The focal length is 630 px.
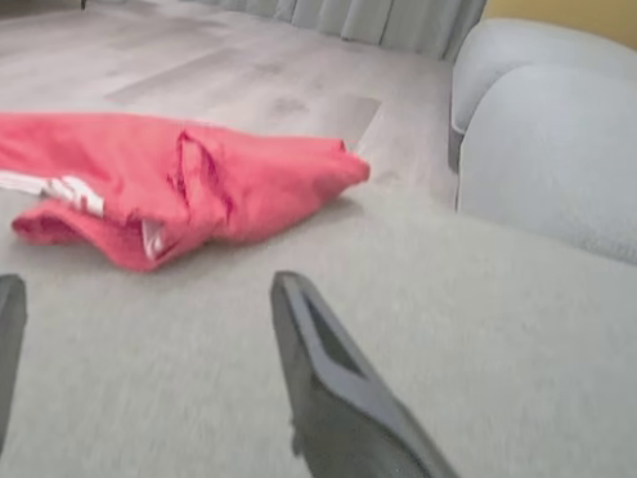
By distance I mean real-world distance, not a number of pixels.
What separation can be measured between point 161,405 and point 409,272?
7.60 inches

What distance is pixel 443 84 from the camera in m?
3.100

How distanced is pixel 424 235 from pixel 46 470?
0.311 metres

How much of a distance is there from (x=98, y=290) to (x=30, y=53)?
2024 millimetres

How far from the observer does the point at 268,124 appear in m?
1.912

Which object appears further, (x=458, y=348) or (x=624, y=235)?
(x=624, y=235)

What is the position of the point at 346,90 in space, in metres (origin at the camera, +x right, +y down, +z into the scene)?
(0.100, -0.575, 2.570)

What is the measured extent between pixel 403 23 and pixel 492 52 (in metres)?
1.872

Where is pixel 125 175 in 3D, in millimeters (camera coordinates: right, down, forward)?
(-115, -39, 369)

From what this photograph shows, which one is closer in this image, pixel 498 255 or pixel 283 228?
pixel 283 228

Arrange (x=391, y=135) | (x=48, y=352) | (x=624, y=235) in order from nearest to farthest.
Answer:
(x=48, y=352)
(x=624, y=235)
(x=391, y=135)

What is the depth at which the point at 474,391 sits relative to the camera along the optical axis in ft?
1.003

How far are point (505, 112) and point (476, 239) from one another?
3.068ft

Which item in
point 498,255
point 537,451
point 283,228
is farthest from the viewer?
point 498,255

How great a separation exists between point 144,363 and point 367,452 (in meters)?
0.201

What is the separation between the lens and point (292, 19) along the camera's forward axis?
382.1 cm

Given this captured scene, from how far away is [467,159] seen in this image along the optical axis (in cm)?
150.1

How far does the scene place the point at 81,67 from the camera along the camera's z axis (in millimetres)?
1974

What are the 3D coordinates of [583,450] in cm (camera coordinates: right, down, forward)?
(10.5, 8.7, 29.2)

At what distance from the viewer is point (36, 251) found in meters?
0.313

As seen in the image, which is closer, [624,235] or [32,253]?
[32,253]

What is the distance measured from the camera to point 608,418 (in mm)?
316

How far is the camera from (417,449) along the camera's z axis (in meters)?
0.078
